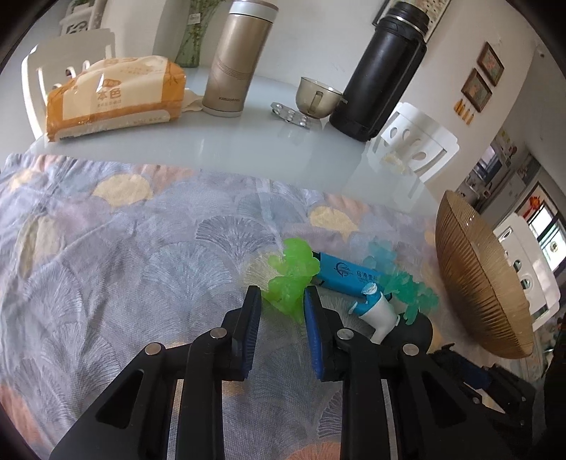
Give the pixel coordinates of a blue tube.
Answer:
(348,278)

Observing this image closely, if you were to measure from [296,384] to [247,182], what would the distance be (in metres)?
0.169

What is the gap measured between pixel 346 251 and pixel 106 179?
0.223 metres

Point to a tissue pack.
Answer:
[113, 96]

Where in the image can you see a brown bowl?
(478, 272)

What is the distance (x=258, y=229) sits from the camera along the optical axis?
16.7 cm

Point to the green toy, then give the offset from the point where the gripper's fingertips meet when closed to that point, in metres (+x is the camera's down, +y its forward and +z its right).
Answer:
(290,280), offset (-0.009, -0.006, 0.006)

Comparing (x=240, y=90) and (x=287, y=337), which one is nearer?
(x=287, y=337)

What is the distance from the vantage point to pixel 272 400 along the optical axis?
0.304 ft

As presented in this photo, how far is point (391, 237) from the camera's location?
0.754 ft

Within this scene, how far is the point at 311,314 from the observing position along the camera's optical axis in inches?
3.82

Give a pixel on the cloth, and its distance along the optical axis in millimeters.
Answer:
(106, 265), 102 millimeters

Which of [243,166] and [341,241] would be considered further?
[243,166]

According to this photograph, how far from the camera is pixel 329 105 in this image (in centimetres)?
41.3

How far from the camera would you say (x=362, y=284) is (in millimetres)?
146

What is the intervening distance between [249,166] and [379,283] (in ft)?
0.558

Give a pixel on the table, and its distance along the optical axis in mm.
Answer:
[219, 142], 239 mm

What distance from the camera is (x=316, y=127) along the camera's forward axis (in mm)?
406

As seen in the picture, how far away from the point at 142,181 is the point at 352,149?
37.9 centimetres

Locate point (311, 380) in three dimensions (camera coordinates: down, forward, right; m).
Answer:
(0.084, 0.107, 0.018)

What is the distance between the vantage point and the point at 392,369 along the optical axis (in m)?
0.062

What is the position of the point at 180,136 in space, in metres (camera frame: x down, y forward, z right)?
(-0.118, 0.221, -0.118)

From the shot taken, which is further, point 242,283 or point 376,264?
point 376,264
